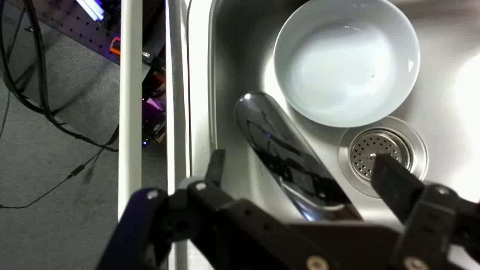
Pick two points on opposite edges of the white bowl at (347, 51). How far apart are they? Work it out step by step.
Actual span: about 17.6 cm
Edges: (274, 63), (419, 63)
Span in pixels = 419 - 274 = 145 px
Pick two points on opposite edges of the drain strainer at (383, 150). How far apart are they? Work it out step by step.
Actual span: about 7.9 cm
Edges: (350, 161), (405, 144)
Span in pixels = sqrt((405 - 350)^2 + (161 - 144)^2) = 58 px
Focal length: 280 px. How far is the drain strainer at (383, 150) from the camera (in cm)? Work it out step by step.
Depth = focal length * actual span / span in pixels = 280 * 7.9 / 58 = 38.1 cm
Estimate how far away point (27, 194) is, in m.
1.45
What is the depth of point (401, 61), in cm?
36.3
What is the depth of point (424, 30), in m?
0.40
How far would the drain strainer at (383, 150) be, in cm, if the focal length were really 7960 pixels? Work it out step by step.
Depth = focal length * actual span / span in pixels = 7960 * 7.9 / 58 = 1084.2 cm
